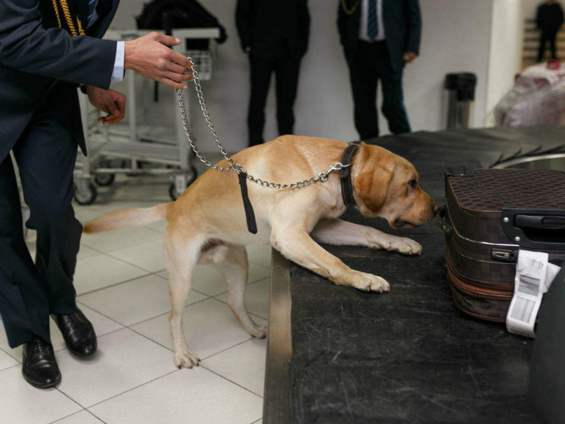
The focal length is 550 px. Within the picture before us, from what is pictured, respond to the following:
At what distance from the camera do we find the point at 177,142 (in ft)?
14.3

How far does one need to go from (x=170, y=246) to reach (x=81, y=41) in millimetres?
705

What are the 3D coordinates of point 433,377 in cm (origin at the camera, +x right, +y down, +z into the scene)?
(31, 34, 113)

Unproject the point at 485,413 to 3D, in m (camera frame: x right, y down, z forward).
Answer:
(0.37, 0.37, 1.01)

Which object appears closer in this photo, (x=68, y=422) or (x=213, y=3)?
(x=68, y=422)

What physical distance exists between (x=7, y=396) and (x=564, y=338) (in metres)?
1.59

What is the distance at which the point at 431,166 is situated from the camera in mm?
2988

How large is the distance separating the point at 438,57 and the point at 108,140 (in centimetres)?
341

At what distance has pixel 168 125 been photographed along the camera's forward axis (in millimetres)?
5809

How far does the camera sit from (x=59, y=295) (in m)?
1.92

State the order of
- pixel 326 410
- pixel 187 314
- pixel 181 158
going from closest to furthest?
pixel 326 410
pixel 187 314
pixel 181 158

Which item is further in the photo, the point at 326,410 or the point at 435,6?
the point at 435,6

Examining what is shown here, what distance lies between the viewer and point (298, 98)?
5871 mm

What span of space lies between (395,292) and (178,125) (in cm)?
298

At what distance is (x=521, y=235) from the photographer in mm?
1271

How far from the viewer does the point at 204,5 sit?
5.59 m

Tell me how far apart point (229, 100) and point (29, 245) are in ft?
10.1

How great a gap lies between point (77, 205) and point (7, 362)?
92.0 inches

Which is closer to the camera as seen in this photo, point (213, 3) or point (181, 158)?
point (181, 158)

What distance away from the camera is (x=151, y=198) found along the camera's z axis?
173 inches

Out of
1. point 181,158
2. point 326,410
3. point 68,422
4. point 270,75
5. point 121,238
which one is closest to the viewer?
point 326,410

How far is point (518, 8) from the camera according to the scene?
7258 millimetres

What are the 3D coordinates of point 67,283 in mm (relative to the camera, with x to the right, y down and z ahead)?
(-744, 247, 1911)
